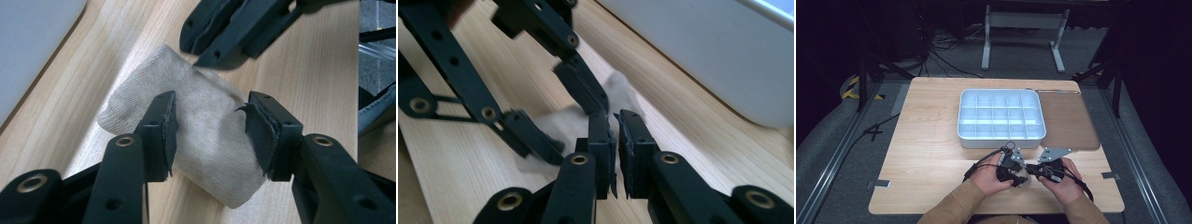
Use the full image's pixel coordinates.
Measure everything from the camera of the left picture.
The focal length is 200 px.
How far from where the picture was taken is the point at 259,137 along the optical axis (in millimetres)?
83

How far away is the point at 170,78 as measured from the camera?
3.62 inches

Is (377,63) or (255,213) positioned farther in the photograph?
(377,63)

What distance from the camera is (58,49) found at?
14.1cm

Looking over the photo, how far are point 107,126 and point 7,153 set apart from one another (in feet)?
0.233

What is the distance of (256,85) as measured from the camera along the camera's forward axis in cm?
15.0

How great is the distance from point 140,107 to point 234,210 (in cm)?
8.1

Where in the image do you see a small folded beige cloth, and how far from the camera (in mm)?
(205, 136), 96 mm

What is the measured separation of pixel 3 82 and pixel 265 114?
0.132 m

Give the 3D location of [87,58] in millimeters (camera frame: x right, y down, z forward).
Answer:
(-78, -37, 142)

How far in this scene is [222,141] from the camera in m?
0.095

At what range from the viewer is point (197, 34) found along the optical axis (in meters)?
0.083

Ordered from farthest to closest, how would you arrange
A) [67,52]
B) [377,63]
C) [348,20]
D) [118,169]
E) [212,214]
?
[377,63], [348,20], [67,52], [212,214], [118,169]

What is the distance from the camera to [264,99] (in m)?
0.089

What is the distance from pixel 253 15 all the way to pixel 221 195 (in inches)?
3.26

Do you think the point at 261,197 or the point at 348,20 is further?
the point at 348,20

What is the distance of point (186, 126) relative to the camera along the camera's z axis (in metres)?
0.097

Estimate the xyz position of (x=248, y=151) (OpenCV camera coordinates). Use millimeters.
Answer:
(23, 18, 93)
